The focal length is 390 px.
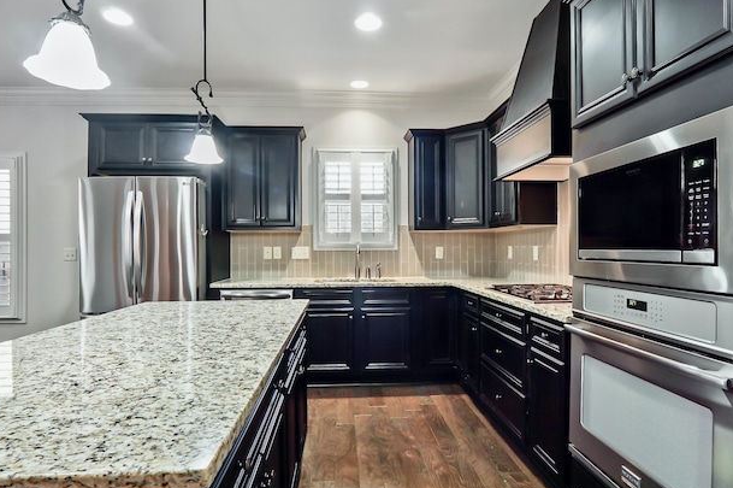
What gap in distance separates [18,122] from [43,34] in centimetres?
145

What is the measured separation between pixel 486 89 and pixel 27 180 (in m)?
4.63

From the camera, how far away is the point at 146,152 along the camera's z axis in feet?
11.4

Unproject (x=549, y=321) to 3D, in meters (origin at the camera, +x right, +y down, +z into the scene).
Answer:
(0.91, 0.38, 1.95)

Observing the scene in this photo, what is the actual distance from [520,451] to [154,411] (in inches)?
89.0

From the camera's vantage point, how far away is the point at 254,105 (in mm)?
4072

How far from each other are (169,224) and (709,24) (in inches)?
134

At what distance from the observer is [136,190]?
129 inches

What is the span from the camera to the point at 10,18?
2.80 meters

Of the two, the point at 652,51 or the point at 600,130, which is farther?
the point at 600,130

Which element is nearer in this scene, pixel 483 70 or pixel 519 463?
pixel 519 463

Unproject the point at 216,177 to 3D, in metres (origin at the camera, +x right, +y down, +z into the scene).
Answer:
(-1.37, -0.60, 3.64)

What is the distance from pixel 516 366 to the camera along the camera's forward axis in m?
2.32

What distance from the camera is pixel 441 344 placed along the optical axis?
138 inches

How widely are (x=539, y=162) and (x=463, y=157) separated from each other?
159 centimetres

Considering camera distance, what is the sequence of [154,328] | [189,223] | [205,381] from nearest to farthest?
1. [205,381]
2. [154,328]
3. [189,223]

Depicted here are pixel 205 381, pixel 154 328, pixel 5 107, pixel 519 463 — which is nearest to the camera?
pixel 205 381

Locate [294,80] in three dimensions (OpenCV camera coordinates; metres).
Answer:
(-0.67, -1.53, 3.73)

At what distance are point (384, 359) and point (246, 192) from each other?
2003 millimetres

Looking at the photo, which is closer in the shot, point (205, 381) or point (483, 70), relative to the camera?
point (205, 381)

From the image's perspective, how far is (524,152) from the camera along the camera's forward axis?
2286 mm

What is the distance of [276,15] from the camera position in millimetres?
2705

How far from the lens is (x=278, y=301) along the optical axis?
7.53 feet
